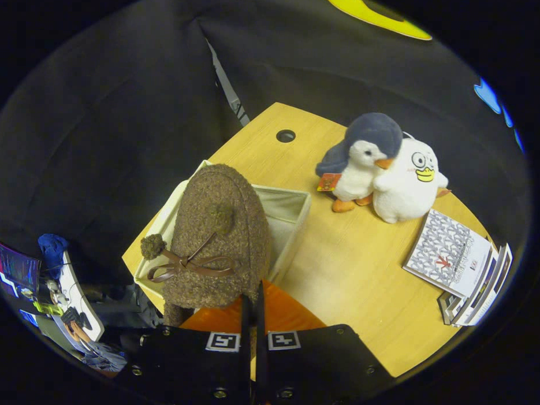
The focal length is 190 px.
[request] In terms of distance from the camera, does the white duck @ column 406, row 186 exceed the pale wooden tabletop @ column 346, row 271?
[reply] no
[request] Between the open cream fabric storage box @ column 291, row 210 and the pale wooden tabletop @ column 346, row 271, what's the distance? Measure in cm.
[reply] 19.6 cm
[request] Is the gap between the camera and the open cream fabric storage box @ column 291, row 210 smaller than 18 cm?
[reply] no
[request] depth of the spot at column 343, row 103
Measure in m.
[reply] 0.497 m
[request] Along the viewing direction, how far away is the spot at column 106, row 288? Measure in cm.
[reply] 87.5 cm
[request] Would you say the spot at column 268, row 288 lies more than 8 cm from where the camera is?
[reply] yes
